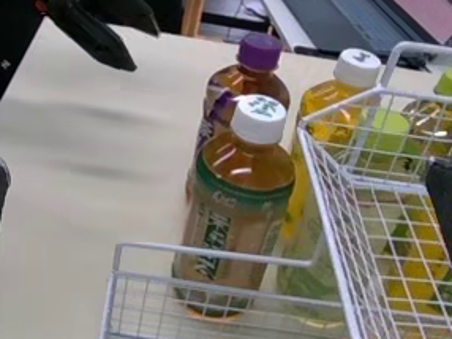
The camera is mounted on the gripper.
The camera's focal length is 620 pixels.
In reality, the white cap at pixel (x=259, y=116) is 0.029 meters wide.
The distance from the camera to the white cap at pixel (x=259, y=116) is 0.353 meters.
